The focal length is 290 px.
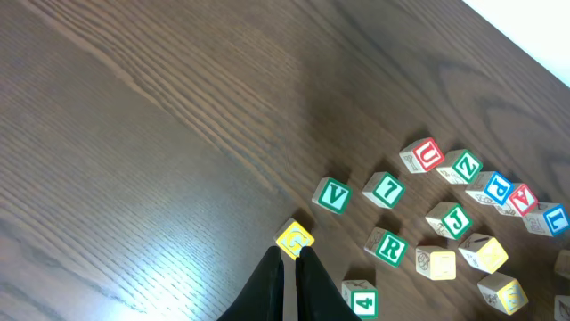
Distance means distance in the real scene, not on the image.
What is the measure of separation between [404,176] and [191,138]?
254 millimetres

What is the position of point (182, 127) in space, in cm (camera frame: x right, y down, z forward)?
(-11.7, -3.6, 32.1)

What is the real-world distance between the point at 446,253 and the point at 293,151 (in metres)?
0.20

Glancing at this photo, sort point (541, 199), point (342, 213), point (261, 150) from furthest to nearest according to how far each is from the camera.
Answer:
1. point (541, 199)
2. point (261, 150)
3. point (342, 213)

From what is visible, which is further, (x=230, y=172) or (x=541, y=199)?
(x=541, y=199)

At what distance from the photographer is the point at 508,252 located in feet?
1.18

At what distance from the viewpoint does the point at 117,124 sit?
0.31m

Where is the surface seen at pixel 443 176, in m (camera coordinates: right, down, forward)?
(0.193, 0.020, 0.354)

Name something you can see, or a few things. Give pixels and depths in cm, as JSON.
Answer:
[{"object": "yellow block", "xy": [296, 240], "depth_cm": 29.7}]

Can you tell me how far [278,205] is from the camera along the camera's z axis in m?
0.33

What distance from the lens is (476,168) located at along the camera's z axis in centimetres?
32.9

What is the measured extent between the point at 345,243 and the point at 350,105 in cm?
16.3

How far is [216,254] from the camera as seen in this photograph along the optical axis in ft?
1.03

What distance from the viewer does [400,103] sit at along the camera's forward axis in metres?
0.36

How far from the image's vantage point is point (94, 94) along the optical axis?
12.28 inches

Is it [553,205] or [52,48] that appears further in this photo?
[553,205]

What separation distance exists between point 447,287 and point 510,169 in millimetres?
171

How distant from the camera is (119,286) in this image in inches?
11.83
